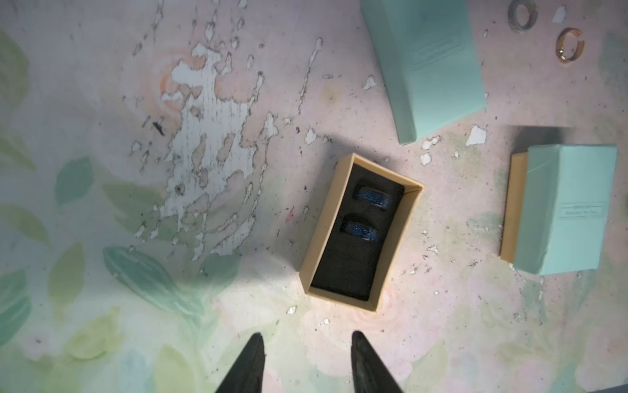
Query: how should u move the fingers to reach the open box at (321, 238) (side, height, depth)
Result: 0.3 in to the right, 0.7 in up and 1.7 in forward
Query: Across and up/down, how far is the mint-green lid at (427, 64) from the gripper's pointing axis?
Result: 2.6 in to the right and 4.0 in up
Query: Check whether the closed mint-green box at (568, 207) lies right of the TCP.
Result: Yep
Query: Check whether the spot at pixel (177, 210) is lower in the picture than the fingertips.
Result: Nope
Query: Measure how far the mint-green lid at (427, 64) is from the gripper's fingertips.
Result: 5.7 in
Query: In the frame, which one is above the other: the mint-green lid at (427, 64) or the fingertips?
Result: The mint-green lid at (427, 64)
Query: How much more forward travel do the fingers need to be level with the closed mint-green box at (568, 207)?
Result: 2.5 in
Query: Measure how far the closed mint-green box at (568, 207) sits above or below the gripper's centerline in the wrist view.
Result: 1.1 in up
